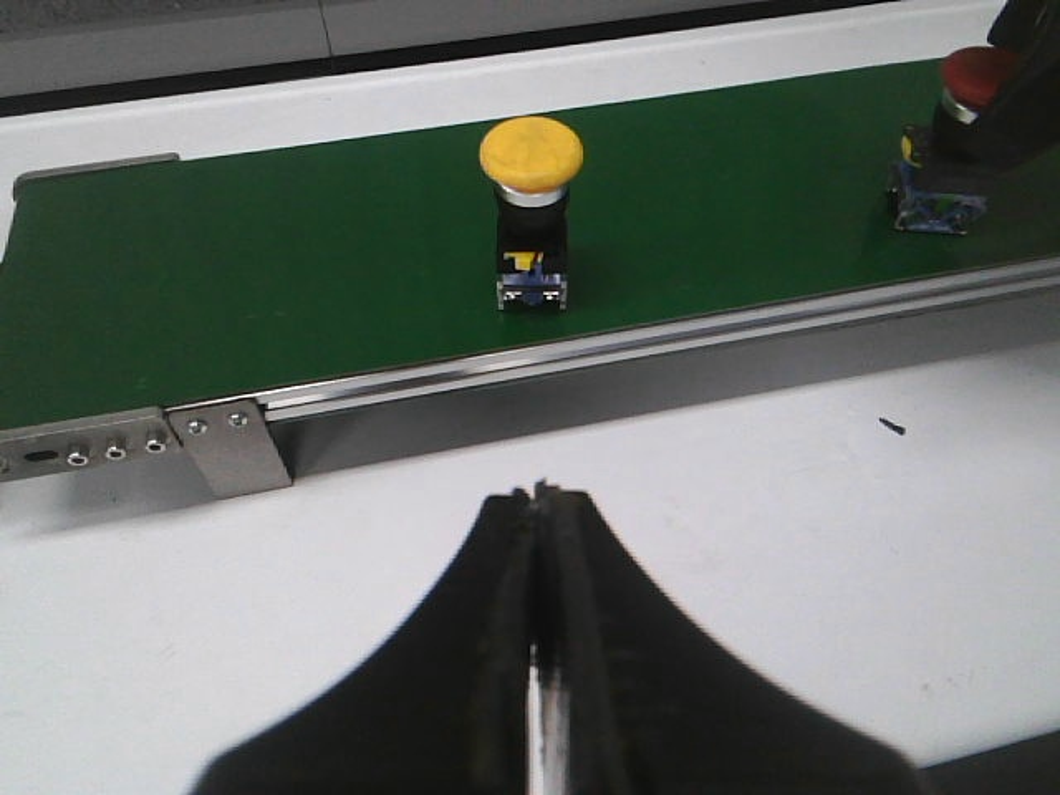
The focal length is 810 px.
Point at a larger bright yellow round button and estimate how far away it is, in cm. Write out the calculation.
Location: (532, 153)
Edge pixels: (481, 154), (582, 154)
Size in pixels = 582 - 481 = 101 px
Real size ~ 3.7 cm
Depth = focal length * real size / size in pixels = 810 * 3.7 / 101 = 29.7 cm
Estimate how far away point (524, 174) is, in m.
0.293
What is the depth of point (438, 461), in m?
0.382
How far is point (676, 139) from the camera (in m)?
0.415
